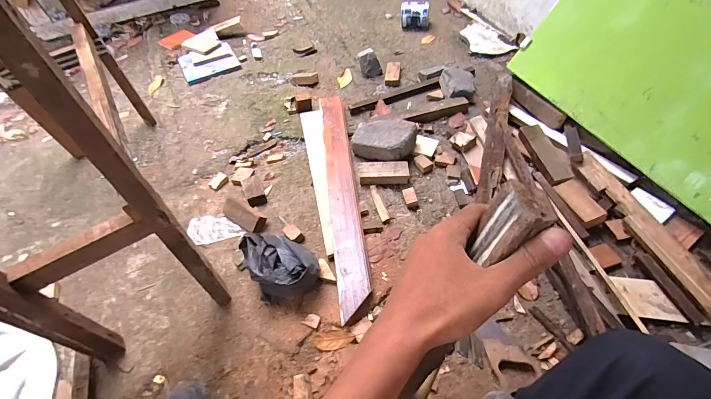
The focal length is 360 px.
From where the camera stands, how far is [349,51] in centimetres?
164.2

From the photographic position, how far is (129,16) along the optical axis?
79.31 inches

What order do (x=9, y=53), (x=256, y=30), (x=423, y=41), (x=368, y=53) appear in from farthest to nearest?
(x=256, y=30), (x=423, y=41), (x=368, y=53), (x=9, y=53)

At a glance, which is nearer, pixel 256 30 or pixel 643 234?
pixel 643 234

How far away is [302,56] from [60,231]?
3.830 ft

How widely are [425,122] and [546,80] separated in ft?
1.343

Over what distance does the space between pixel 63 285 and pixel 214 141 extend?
0.647m

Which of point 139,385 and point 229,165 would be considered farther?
point 229,165

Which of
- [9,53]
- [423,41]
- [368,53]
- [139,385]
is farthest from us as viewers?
[423,41]

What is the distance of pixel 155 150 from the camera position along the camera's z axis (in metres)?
1.341

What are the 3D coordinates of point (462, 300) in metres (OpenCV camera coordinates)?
(0.070, 0.066, 0.234)

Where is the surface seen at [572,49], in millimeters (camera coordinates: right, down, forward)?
(669, -463, 1098)

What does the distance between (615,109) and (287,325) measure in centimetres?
108.4

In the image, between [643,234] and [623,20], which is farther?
[623,20]

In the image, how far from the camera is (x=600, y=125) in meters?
1.050

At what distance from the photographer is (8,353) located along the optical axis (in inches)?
35.85

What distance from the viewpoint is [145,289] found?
97.6 cm

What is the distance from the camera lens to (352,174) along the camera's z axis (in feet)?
3.716

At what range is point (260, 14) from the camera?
78.53 inches

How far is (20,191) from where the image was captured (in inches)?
50.75

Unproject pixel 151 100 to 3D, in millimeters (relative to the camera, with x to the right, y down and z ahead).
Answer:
(-889, -431, 1547)

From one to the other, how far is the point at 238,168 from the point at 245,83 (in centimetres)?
53.9

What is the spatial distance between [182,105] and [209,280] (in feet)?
3.154
